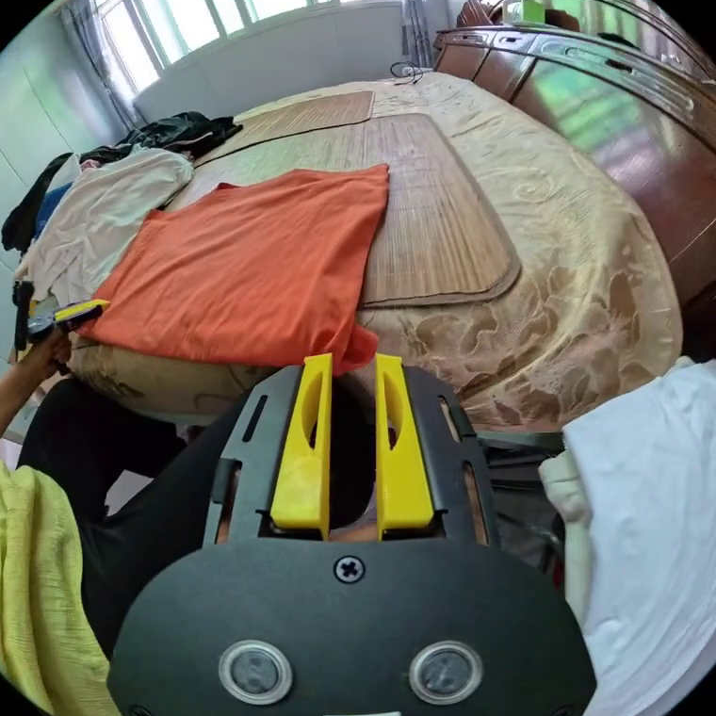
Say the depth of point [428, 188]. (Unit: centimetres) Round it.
38 centimetres
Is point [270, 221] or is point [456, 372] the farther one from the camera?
Point [270, 221]
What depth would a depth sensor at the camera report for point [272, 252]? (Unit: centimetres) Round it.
35 centimetres
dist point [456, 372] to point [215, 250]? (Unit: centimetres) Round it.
42 centimetres
